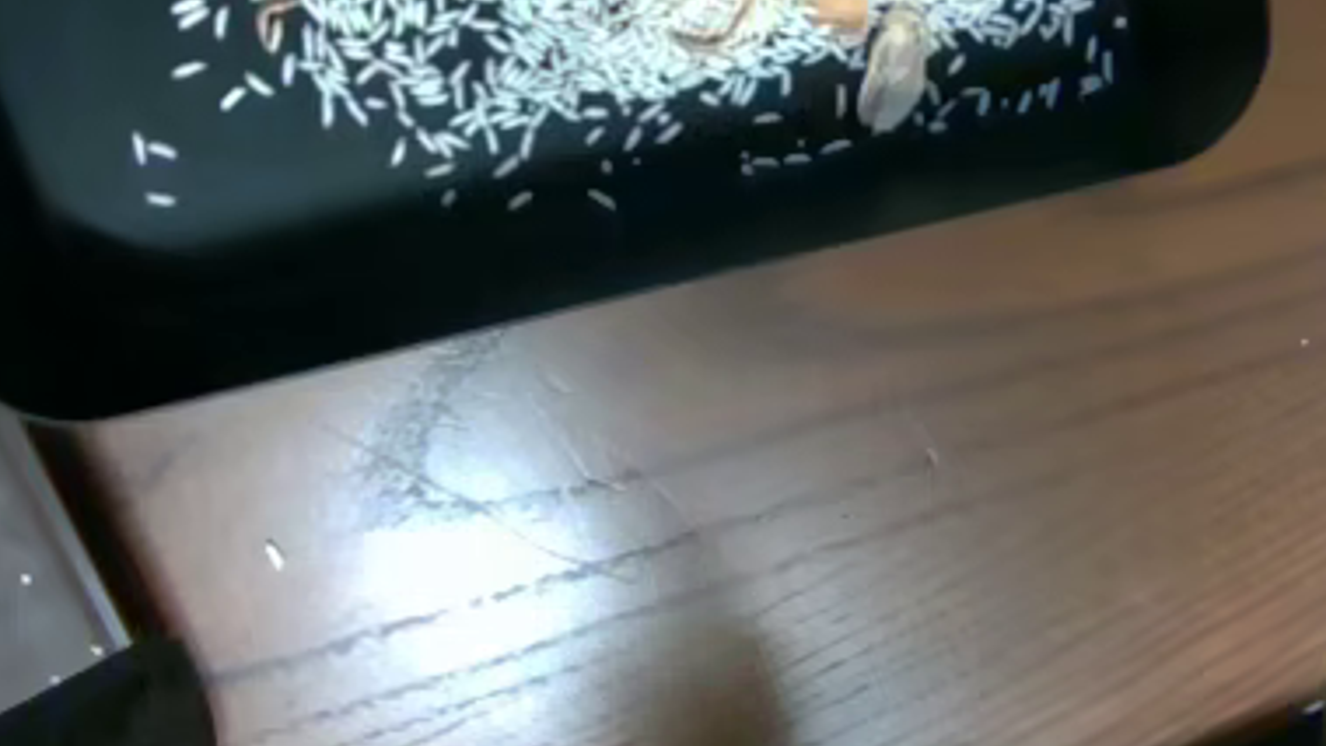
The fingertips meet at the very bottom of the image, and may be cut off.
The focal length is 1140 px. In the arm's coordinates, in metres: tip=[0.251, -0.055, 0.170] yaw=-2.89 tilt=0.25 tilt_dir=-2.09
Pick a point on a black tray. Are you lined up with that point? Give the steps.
Black tray: pixel (113, 306)
Spot straight below the gripper: (620, 298)
Offset right in the image ~ -0.112 m
Offset up in the image ~ -0.004 m
Image right, in the arm's axes = (cos(yaw), sin(yaw)) = (cos(-2.89), sin(-2.89)) = (-0.969, -0.249)
Image up, in the arm's axes = (-sin(yaw), cos(yaw)) = (0.249, -0.969)
Move = offset right * image right + offset up * image up = -0.112 * (-0.969, -0.249) + (-0.004) * (0.249, -0.969) = (0.108, 0.032) m
New position = tip + move = (0.251, -0.055) + (0.108, 0.032) = (0.359, -0.023) m
Length of the move = sqrt(0.108**2 + 0.032**2) = 0.113 m
Lined up (within 0.02 m)? 0.113 >= 0.02, so no
